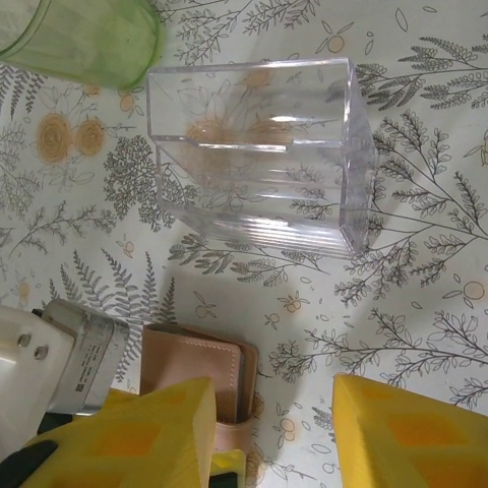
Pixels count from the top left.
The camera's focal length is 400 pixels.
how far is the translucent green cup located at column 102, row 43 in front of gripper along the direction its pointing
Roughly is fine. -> 179 mm.
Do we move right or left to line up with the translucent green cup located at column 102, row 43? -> Left.
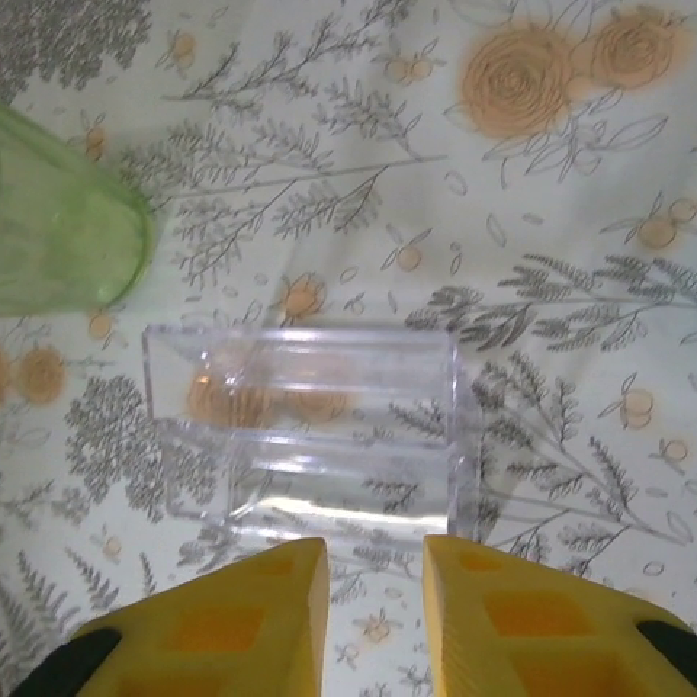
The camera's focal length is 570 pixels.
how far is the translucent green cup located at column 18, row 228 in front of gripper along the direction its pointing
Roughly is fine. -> 115 mm.
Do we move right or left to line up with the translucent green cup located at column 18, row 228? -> Left.
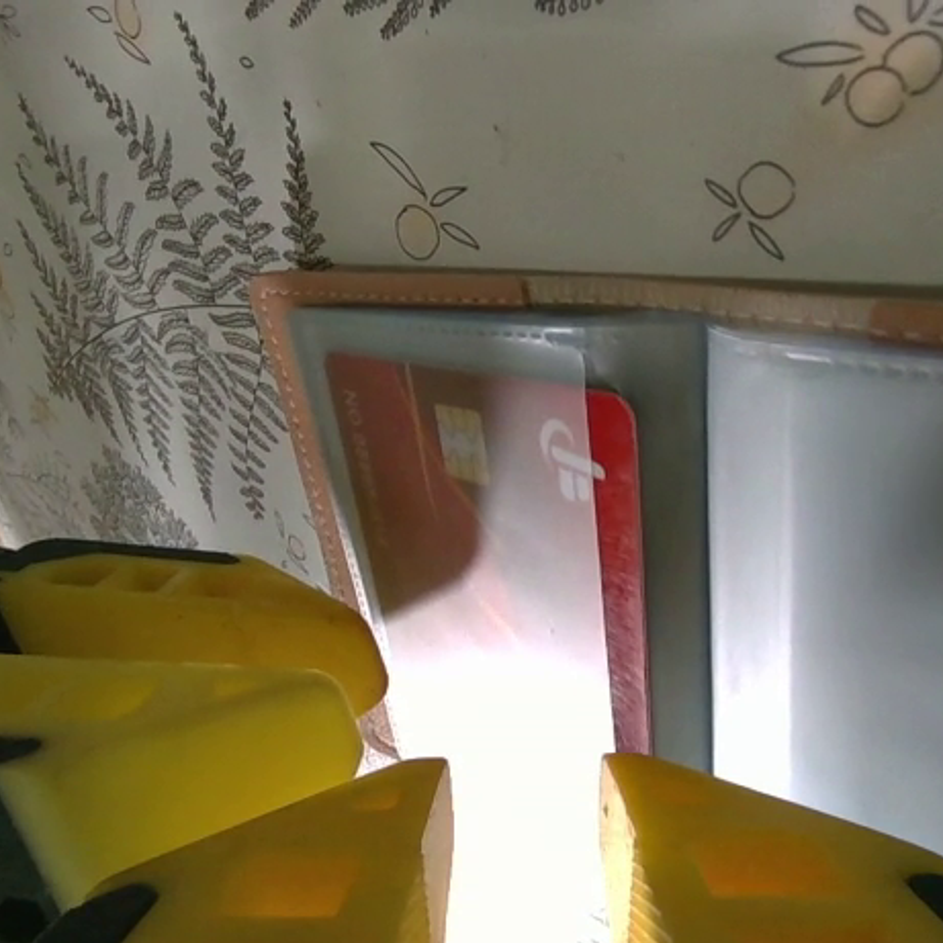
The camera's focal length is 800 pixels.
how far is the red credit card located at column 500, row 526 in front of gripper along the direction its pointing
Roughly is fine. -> 29 mm.
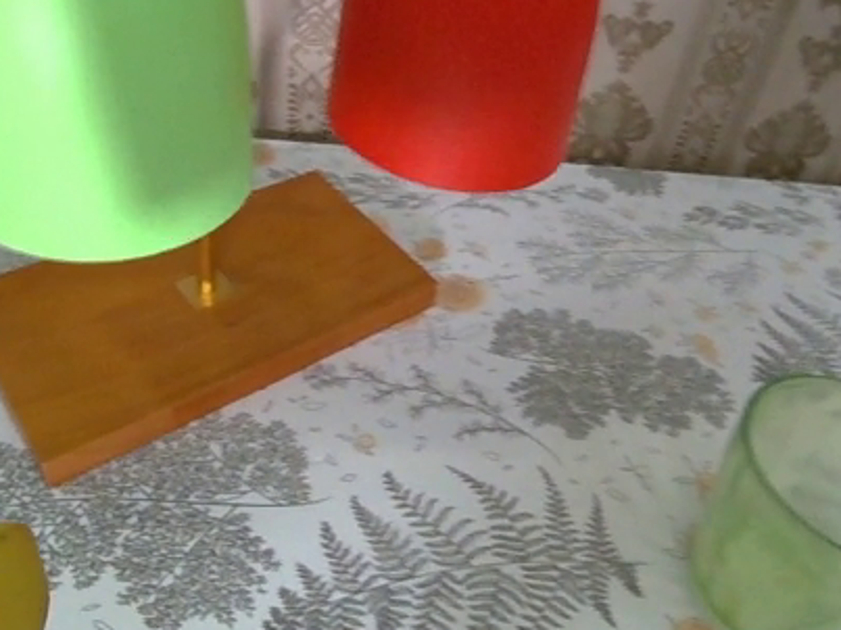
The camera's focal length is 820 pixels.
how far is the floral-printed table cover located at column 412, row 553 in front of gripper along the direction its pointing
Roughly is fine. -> 182 mm.
